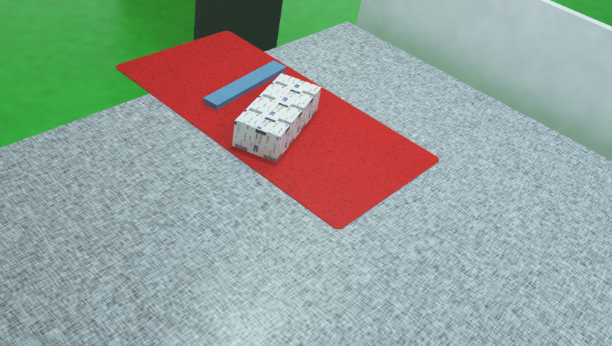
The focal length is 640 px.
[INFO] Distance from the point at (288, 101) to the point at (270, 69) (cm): 18.1
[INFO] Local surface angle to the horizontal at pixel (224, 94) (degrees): 0
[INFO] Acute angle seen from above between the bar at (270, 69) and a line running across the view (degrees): 55
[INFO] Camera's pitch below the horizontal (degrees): 38
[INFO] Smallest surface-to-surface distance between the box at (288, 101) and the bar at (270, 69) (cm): 4.7
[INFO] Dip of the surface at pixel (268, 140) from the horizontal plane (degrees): 90
